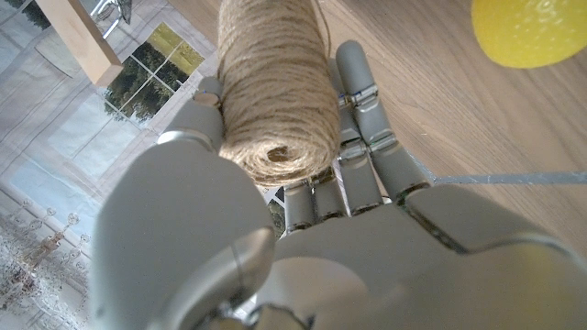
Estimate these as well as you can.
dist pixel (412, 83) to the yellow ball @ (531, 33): 15 centimetres
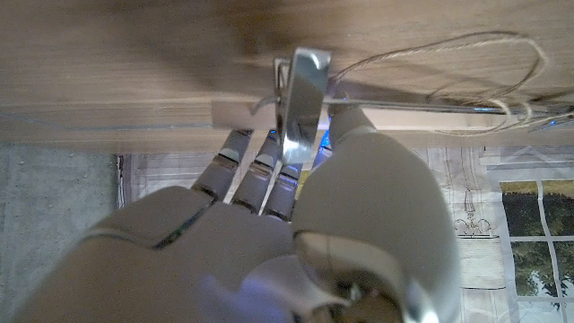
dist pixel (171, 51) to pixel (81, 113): 20 centimetres
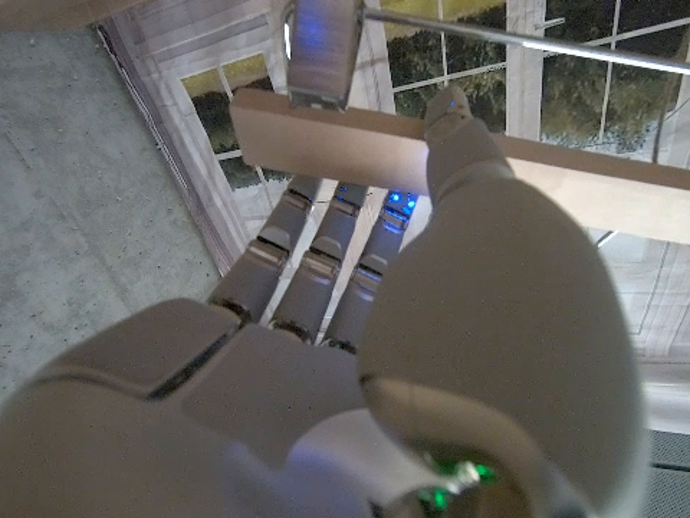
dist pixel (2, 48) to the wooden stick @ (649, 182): 76 centimetres
